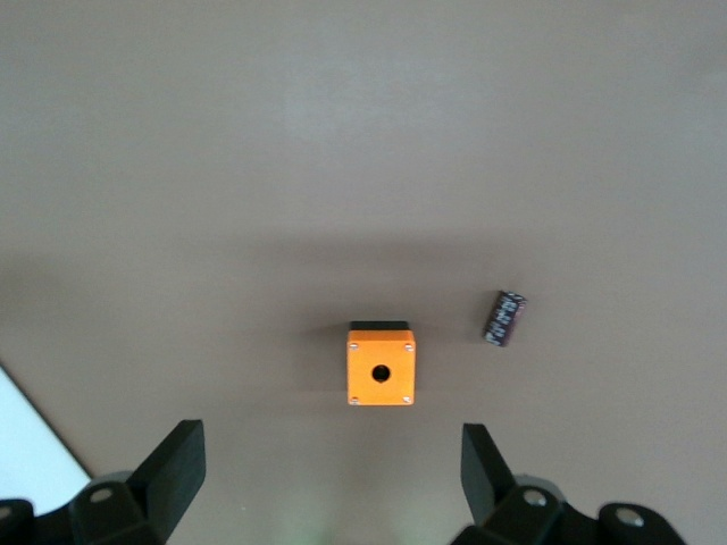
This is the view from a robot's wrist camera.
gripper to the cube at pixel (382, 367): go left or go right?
Right.
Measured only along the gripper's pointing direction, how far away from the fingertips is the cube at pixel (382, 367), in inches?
Around 13.1 in.
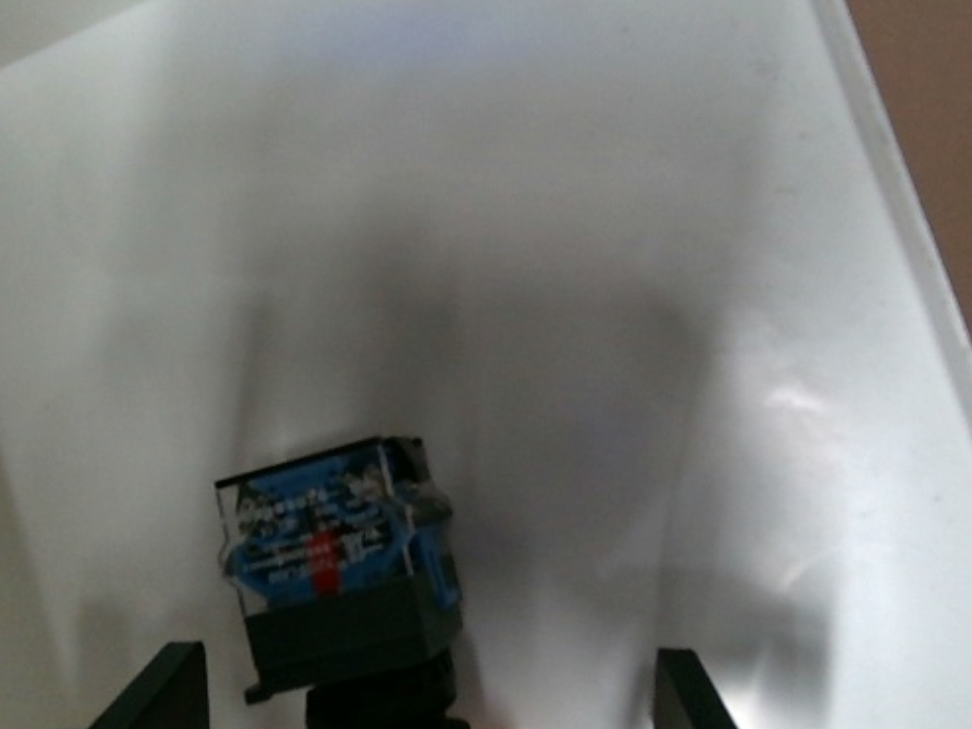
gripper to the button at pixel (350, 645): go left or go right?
Left.
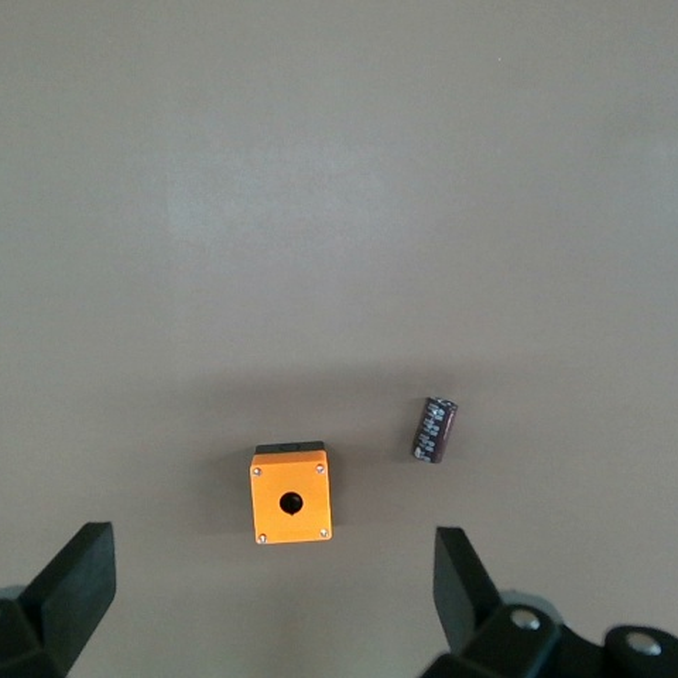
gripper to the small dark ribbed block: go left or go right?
Right.
